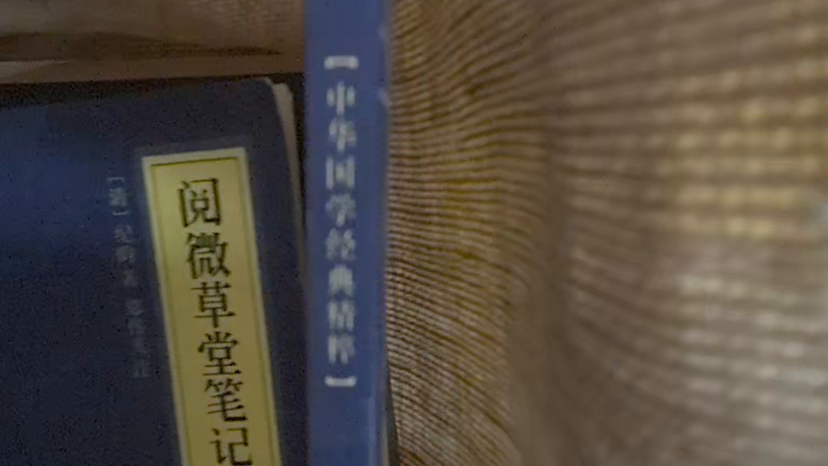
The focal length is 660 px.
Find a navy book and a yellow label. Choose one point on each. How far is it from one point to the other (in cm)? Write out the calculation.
Navy book: at (66, 245), depth ≈ 18.1 cm
Yellow label: at (204, 236), depth ≈ 18.4 cm
Offset across the image ≈ 3.7 cm
Depth offset = 18.4 - 18.1 = 0.3 cm
Distance = √(offset across the image² + depth offset²) = √(3.7² + 0.3²) = 3.7 cm
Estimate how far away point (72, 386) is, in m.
0.187
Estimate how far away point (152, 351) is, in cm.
18.8
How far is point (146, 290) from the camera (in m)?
0.185
